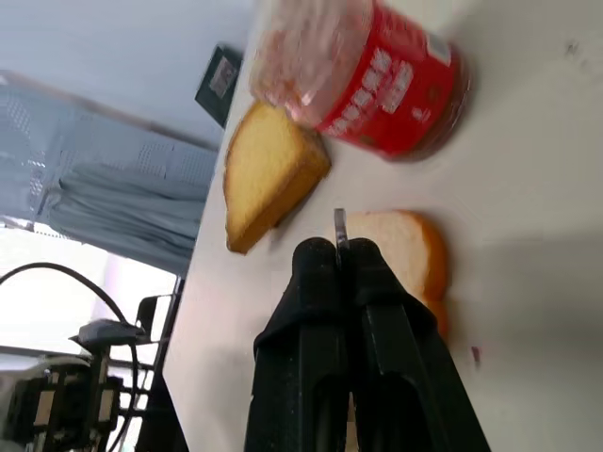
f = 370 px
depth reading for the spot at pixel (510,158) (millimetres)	136
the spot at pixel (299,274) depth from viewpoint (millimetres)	81
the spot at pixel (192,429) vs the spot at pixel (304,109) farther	spot at pixel (192,429)
